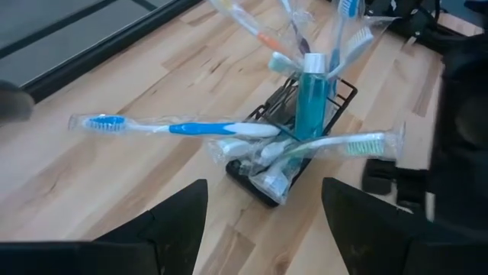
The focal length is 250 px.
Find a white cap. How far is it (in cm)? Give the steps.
Position in the image: (314, 62)
Endpoints: (303, 63), (325, 63)
Size in the image = 325 - 303 = 22 px
Real size ~ 2.2 cm
Depth = focal length * real size / size in the image = 250 * 2.2 / 22 = 25.0 cm
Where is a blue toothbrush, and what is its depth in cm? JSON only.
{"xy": [99, 123], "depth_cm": 18.7}
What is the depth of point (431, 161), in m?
0.231
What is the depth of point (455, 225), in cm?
19.4
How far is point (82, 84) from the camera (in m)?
0.376
